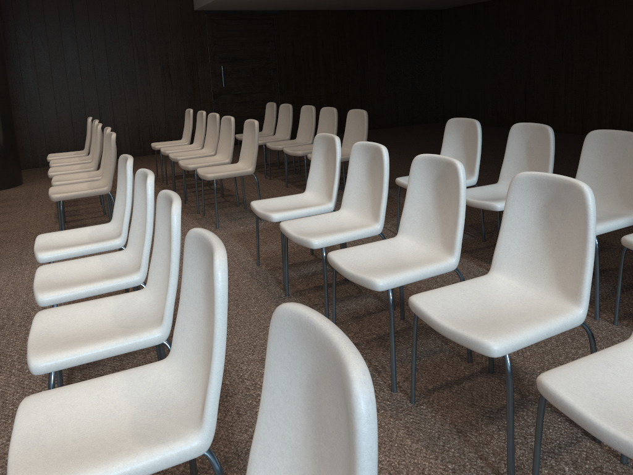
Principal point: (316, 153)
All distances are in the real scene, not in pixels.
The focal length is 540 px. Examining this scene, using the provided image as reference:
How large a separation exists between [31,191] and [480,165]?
5693 mm

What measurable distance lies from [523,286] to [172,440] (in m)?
1.38

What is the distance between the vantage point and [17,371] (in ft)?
8.36

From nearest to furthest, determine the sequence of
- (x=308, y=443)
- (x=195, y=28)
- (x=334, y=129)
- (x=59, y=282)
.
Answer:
(x=308, y=443), (x=59, y=282), (x=334, y=129), (x=195, y=28)

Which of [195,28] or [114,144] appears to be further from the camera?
[195,28]

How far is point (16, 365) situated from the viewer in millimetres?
2605

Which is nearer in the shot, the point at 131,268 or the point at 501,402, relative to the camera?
the point at 501,402

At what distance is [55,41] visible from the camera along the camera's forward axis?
862 centimetres

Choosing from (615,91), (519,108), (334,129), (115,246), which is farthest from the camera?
(519,108)

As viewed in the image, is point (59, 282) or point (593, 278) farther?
point (593, 278)

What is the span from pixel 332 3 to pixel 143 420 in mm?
8898

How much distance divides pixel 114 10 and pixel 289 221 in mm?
7196

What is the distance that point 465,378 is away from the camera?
2.29 m

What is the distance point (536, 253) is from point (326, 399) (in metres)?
1.39

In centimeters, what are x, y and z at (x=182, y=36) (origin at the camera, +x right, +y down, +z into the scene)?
(-234, -204, 947)

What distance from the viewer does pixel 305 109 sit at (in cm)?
666

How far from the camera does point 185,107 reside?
9632mm

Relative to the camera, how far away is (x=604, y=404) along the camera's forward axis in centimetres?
136

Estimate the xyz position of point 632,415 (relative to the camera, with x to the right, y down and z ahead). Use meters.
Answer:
(0.77, 0.64, 1.32)

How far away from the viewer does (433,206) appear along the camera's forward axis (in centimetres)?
259

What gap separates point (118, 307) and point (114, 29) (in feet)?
25.6

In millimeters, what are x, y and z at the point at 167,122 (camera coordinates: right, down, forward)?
(-2615, -556, 9530)

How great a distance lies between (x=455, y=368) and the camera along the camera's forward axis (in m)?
2.37
